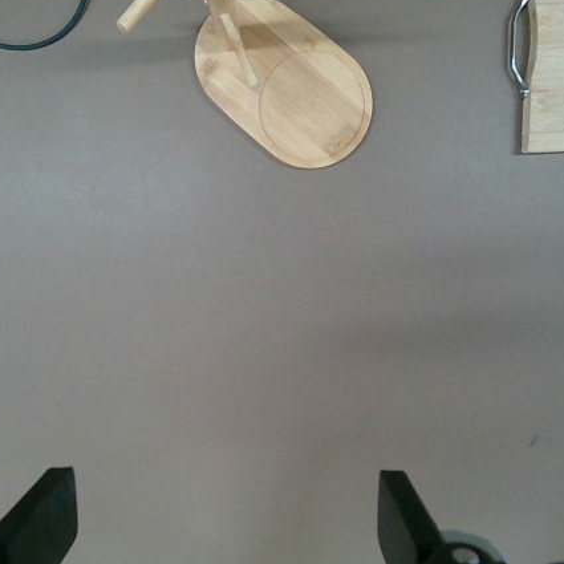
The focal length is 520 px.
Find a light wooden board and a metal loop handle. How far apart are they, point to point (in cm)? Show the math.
Light wooden board: at (309, 114), depth ≈ 58.5 cm
Metal loop handle: at (522, 8), depth ≈ 56.6 cm
Gap in the image plane ≈ 26.0 cm
Depth gap = 58.5 - 56.6 = 1.9 cm
Straight-line distance = √(gap in the image plane² + depth gap²) = √(26.0² + 1.9²) = 26.1 cm
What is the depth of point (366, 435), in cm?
66.3
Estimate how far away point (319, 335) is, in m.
0.640
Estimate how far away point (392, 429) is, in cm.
66.1
